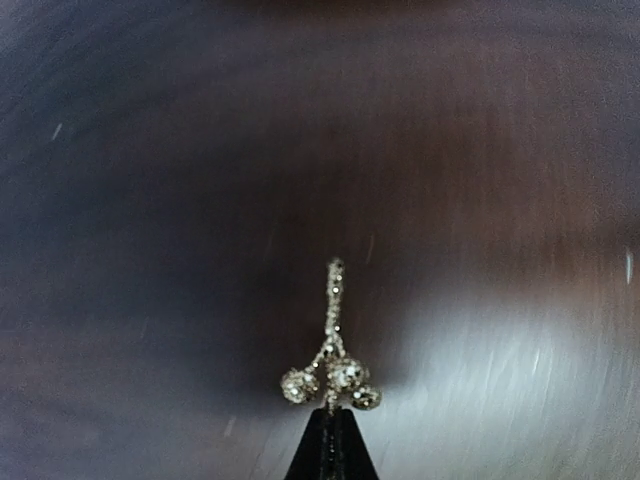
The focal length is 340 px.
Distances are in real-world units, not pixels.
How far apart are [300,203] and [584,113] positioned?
0.117 metres

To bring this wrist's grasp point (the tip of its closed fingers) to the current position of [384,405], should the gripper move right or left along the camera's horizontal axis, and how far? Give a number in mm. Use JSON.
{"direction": "right", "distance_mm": 19}

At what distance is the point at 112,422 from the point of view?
0.402 feet

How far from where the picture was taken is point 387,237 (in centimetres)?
10.8

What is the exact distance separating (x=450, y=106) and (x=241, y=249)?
0.281 ft

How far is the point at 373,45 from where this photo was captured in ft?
0.330

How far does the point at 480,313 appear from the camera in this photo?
10.9 cm

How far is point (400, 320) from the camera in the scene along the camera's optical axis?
111 mm

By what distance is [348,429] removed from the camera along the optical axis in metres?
0.078

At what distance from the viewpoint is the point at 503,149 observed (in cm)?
10.3

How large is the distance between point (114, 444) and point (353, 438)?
13.2cm

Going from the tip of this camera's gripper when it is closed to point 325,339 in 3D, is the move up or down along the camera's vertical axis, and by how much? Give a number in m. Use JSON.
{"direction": "up", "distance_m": 0.022}

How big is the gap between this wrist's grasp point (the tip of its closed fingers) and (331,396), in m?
0.009

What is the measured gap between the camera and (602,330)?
10.8cm

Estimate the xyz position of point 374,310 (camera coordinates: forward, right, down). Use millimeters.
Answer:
(111, 15, 20)

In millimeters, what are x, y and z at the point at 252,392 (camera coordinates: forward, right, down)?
(116, -29, 53)

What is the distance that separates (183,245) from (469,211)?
99mm

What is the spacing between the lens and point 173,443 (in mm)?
121

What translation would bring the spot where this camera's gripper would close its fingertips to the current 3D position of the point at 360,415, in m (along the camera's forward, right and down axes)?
(0.022, 0.011, 0.009)

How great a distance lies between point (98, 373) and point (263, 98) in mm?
134

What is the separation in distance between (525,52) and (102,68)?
0.169 metres

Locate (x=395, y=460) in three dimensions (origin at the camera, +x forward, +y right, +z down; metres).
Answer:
(0.117, 0.027, 0.086)
